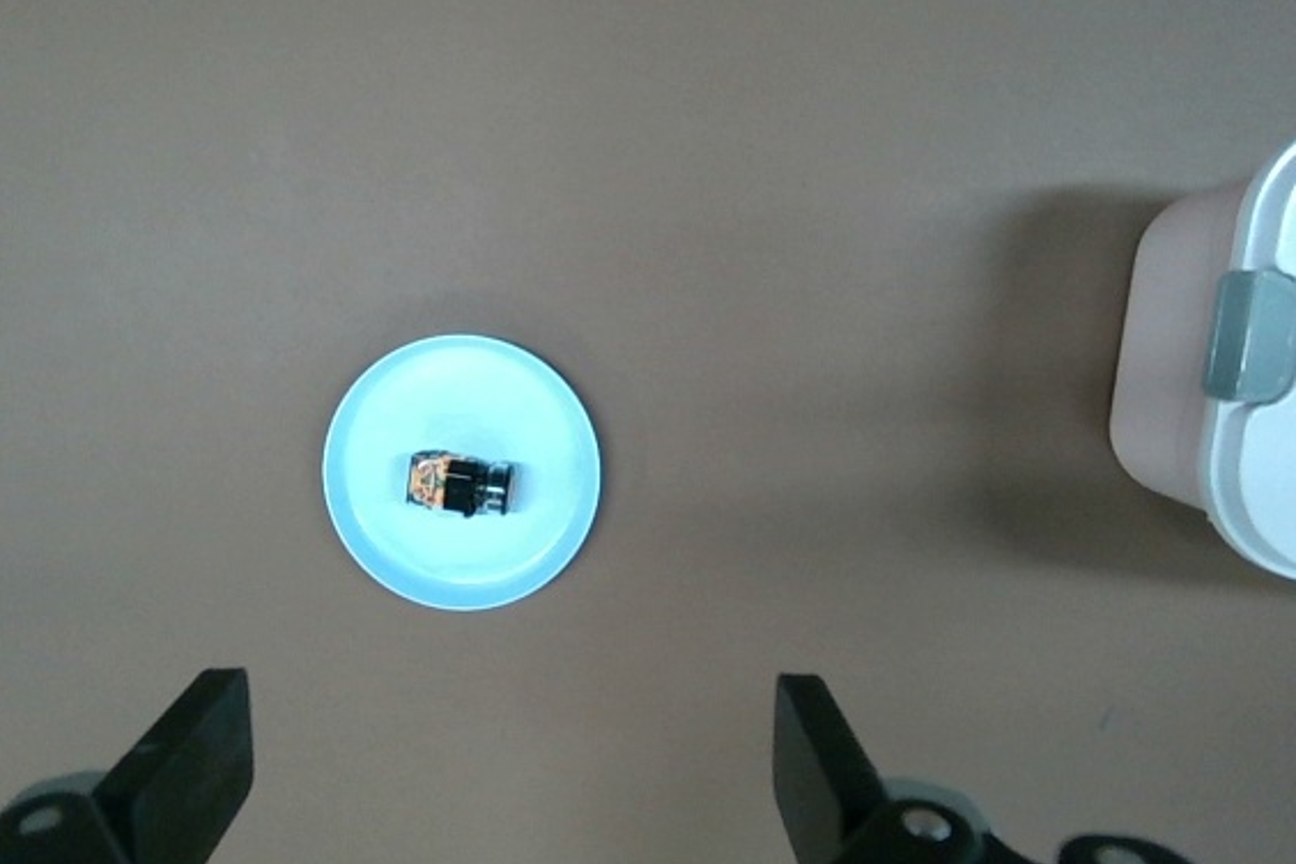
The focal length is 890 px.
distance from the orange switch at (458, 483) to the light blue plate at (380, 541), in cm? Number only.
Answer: 8.2
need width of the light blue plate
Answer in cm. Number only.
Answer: 18.9
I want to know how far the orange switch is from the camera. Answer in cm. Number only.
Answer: 58.0
